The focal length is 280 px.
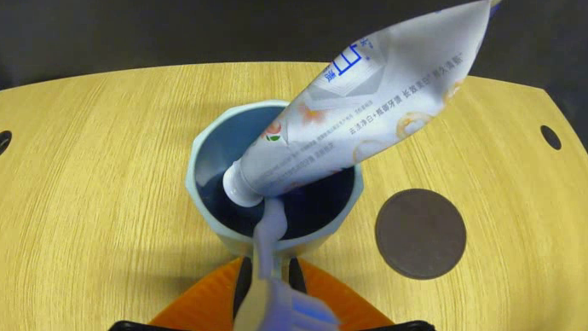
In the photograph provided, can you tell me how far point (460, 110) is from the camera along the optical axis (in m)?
0.33

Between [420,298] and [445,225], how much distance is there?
8.3cm

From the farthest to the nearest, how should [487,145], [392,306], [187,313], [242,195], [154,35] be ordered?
[487,145], [154,35], [392,306], [242,195], [187,313]

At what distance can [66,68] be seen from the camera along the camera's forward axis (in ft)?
0.87

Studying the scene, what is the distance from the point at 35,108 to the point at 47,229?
233 mm

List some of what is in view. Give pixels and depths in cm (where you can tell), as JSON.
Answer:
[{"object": "light blue round cup", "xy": [310, 213]}, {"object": "dark round coaster", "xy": [419, 235], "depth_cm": 23.0}, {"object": "pale blue toothbrush", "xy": [276, 298]}, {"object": "white soft toothpaste tube", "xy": [366, 96]}]

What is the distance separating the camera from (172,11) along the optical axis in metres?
0.22

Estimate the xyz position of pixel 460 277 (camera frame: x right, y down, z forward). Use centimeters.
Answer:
(16.5, 12.6, 20.9)

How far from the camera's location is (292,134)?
0.11 metres

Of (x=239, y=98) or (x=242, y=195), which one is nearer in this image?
(x=242, y=195)

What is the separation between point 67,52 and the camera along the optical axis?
236 millimetres

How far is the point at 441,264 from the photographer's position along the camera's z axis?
0.21m

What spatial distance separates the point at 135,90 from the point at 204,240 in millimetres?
236

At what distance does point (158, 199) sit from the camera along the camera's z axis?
227 millimetres

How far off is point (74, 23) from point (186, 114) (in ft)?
0.64

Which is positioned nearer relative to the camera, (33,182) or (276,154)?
(276,154)

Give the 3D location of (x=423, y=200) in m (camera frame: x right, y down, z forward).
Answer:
(0.131, 0.042, 0.250)

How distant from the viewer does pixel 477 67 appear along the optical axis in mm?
349
